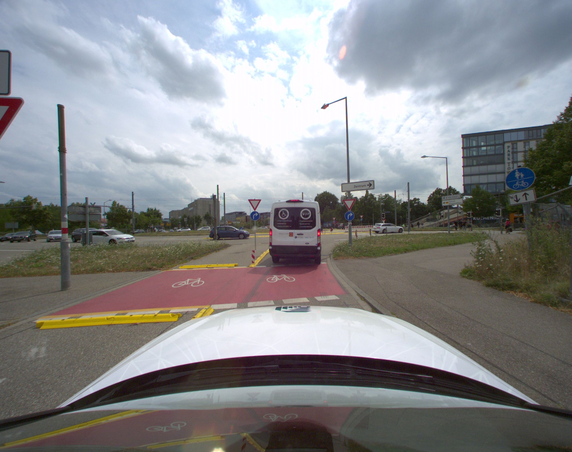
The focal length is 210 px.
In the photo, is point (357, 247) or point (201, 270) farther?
point (357, 247)

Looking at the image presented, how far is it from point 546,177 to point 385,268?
91.2ft

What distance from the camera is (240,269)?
7572mm

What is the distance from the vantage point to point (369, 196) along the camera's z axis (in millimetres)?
68725

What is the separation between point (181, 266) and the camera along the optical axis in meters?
7.98

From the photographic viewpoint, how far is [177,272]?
7160 millimetres

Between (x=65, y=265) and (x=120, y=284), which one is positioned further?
(x=65, y=265)

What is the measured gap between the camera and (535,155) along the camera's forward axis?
23775mm

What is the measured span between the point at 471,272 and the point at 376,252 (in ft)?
16.8

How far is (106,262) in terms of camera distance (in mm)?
8142

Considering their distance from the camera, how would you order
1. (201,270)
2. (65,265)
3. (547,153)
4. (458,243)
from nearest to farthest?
1. (201,270)
2. (65,265)
3. (458,243)
4. (547,153)

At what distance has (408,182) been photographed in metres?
39.0

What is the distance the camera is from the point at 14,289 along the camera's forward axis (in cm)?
555

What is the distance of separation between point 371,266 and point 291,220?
10.8 ft

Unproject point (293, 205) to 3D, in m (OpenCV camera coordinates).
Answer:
(0.14, -0.71, 7.89)

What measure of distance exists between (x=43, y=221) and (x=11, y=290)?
217 feet

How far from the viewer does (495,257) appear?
525 centimetres

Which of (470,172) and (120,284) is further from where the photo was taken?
(470,172)

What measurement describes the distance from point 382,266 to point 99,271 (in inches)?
393

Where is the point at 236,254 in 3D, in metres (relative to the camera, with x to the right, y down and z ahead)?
(-2.86, 1.58, 11.56)

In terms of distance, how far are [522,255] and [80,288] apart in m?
10.7

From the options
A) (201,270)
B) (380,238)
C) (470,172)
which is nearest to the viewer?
(201,270)

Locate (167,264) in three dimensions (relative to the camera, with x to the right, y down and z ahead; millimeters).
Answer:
(-4683, 1504, 8186)
